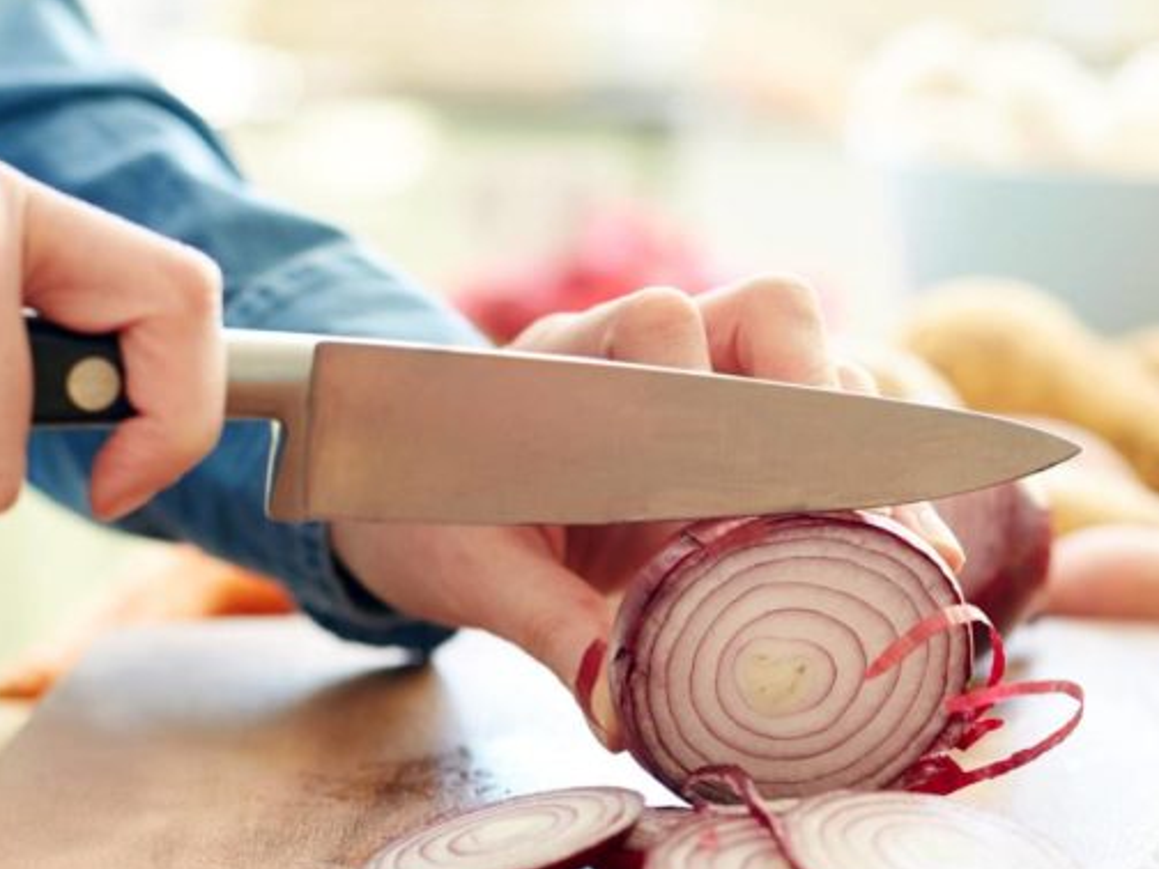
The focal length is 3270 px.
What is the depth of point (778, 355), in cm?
76.2
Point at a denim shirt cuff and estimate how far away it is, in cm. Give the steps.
Position in the image: (352, 601)
Edges: (300, 562), (426, 654)
Size in pixels = √((426 - 300)² + (654 - 562)²) = 156 px
True size ≈ 4.1 cm
Distance = focal length · true size / size in pixels = 3270 · 4.1 / 156 = 85.9 cm
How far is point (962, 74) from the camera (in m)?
1.216
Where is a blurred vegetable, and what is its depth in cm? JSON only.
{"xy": [1114, 401], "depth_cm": 101.9}
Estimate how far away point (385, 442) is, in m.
0.709
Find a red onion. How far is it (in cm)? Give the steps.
Position in the image: (808, 660)
Edges: (615, 637), (1079, 693)
Size in pixels = √((1079 - 615)² + (693 - 637)²) = 467 px
True size ≈ 10.3 cm
Distance = focal length · true size / size in pixels = 3270 · 10.3 / 467 = 72.1 cm
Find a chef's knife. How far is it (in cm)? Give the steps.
Position in the image: (553, 431)
Edges: (37, 394), (1058, 458)
Size in pixels = √((1058 - 37)² + (458 - 394)²) = 1023 px
True size ≈ 22.3 cm
Distance = focal length · true size / size in pixels = 3270 · 22.3 / 1023 = 71.3 cm
